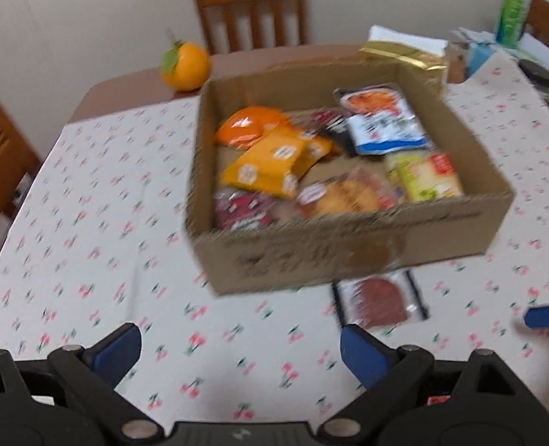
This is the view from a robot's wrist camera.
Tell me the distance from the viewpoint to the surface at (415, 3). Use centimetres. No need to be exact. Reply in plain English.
The camera sees the surface at (415, 3) at a depth of 108 centimetres.
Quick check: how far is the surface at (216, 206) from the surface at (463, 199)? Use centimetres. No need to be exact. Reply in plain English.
The distance from the surface at (216, 206) to the surface at (463, 199) is 20 centimetres.
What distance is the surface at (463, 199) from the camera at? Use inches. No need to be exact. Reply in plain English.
From the viewpoint of this photo, the surface at (463, 199) is 9 inches away.
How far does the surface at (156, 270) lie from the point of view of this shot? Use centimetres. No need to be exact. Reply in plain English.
The depth of the surface at (156, 270) is 29 centimetres.
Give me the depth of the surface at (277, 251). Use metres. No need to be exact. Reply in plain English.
In camera coordinates, the surface at (277, 251) has a depth of 0.23 metres.
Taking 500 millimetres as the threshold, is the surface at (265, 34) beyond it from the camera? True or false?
true
